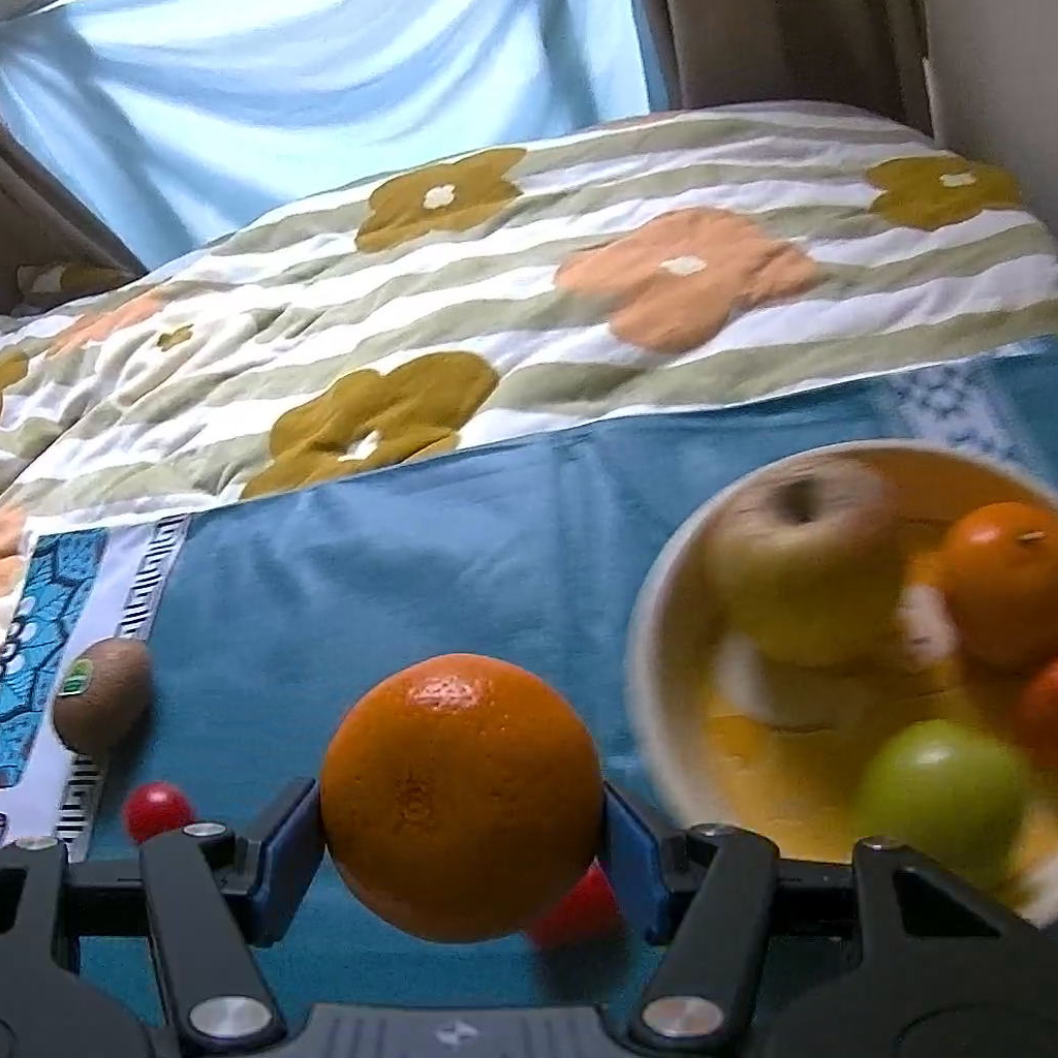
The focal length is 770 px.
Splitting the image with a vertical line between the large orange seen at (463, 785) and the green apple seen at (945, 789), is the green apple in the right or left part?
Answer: right
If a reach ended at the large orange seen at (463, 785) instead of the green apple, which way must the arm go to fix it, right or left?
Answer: right
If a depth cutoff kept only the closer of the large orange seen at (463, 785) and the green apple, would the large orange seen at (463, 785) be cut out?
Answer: no
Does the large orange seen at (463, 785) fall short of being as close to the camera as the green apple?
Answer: no
